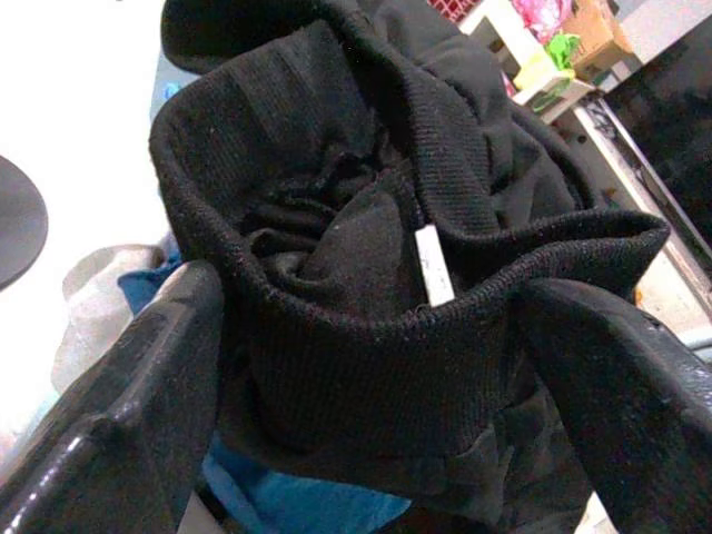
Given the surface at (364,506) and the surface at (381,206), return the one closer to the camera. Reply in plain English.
The surface at (381,206) is the nearer one.
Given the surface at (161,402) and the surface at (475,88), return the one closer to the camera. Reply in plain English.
The surface at (161,402) is the nearer one.
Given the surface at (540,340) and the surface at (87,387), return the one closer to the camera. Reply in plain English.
The surface at (87,387) is the nearer one.
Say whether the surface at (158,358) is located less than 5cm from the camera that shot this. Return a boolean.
false
